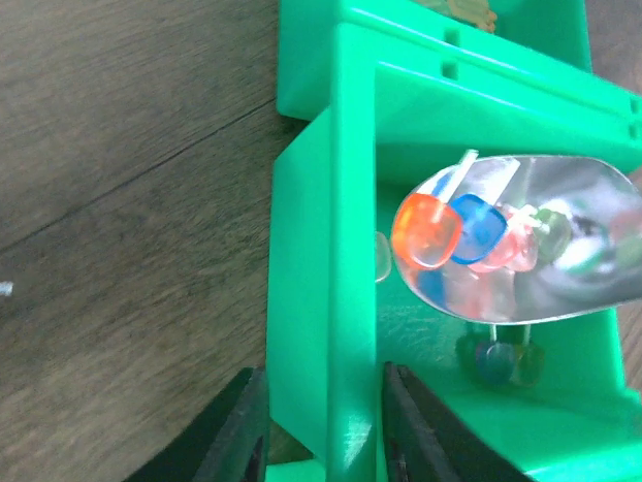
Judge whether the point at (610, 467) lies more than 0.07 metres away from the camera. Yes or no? yes
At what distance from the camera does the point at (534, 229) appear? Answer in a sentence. The point at (534, 229) appears at a camera distance of 0.15 metres.
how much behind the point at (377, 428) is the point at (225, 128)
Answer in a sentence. Along the optical axis, the point at (225, 128) is offset behind the point at (377, 428) by 0.08 metres.
